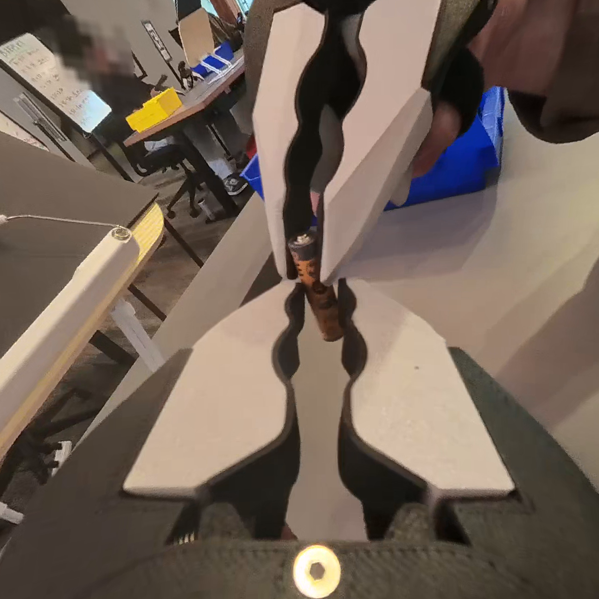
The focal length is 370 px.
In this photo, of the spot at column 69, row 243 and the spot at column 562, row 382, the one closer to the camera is the spot at column 562, row 382.
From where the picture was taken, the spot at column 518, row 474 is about 0.062 m away.
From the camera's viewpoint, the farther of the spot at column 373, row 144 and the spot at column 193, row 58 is the spot at column 193, row 58.
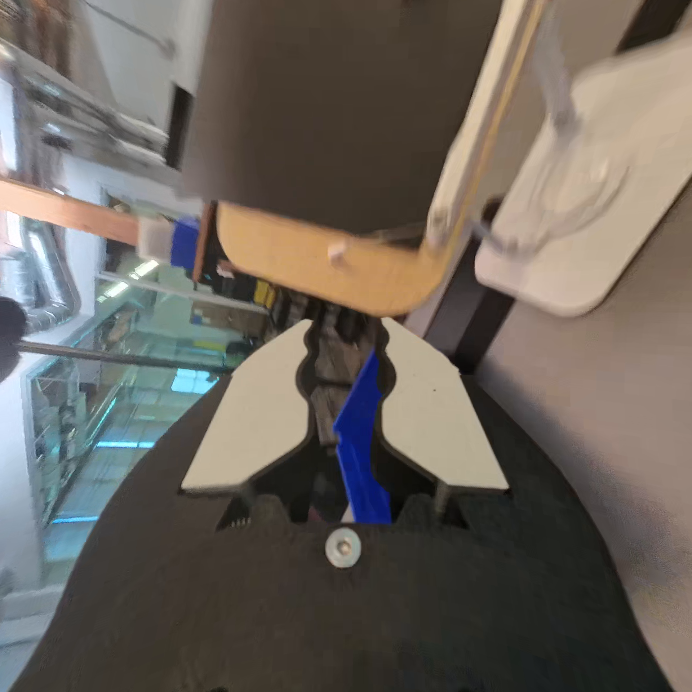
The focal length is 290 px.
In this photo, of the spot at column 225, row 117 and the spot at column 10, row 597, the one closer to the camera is the spot at column 225, row 117.
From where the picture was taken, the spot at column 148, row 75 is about 3.121 m away.
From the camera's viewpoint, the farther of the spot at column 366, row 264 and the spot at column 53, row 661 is the spot at column 366, row 264.
